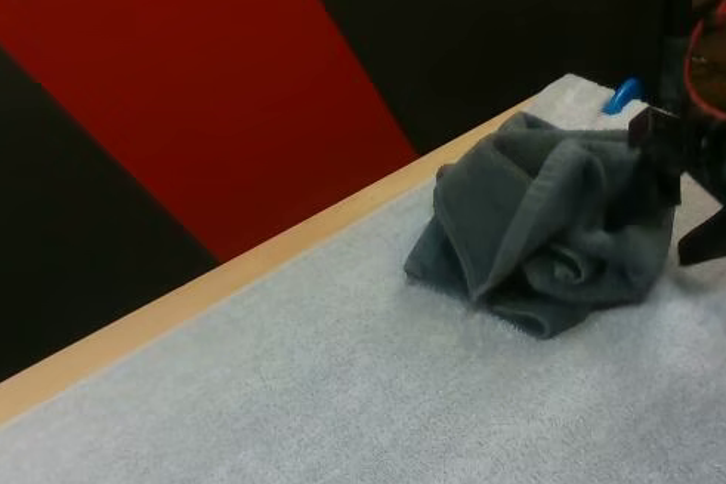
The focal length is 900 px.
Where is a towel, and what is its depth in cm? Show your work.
Pixel: (546, 227)
Edge pixels: (436, 180), (665, 263)
Size in pixels = sqrt((665 - 436)**2 + (263 - 180)**2) = 244 px
Physical size ~ 15.4 cm
Depth = focal length * physical size / size in pixels = 900 * 15.4 / 244 = 56.8 cm
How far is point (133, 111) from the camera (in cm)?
76.6
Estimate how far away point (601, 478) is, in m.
0.47
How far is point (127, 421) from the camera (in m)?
0.56
